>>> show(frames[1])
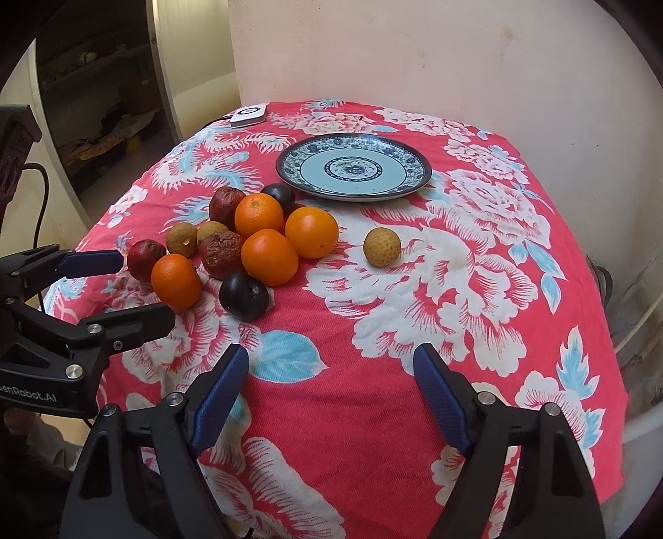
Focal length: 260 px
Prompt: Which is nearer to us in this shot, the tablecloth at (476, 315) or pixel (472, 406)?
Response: Pixel (472, 406)

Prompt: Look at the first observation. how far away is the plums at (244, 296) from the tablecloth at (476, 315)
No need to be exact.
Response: Roughly 134 millimetres

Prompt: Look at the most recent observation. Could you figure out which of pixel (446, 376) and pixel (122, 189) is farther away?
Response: Pixel (122, 189)

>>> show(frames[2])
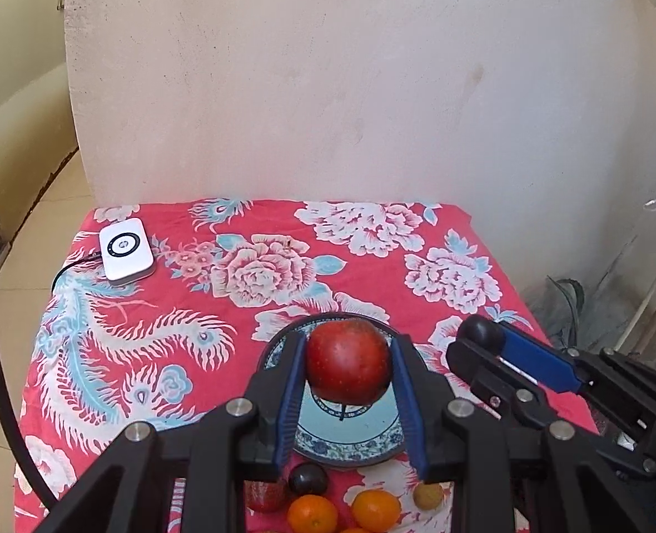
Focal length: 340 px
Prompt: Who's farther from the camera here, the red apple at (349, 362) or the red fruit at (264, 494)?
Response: The red fruit

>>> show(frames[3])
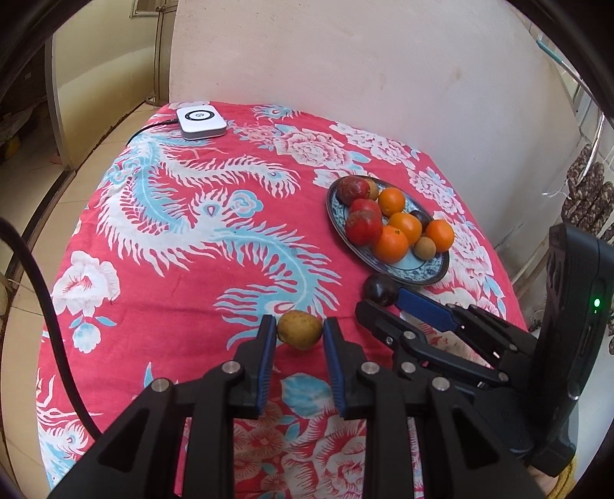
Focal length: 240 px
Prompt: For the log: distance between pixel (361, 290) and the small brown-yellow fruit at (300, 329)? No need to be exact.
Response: Roughly 82 millimetres

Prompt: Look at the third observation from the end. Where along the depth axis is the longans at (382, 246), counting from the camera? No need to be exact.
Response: Roughly 148 millimetres

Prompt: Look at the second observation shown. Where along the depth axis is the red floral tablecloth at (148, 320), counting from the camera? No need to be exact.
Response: Roughly 295 millimetres

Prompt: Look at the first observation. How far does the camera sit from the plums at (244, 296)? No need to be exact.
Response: Roughly 128 millimetres

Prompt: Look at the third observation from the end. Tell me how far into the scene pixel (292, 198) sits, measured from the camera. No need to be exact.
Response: Roughly 183 millimetres

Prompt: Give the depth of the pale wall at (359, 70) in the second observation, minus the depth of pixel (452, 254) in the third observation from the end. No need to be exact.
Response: 186 millimetres

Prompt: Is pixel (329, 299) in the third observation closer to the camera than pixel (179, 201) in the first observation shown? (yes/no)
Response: Yes

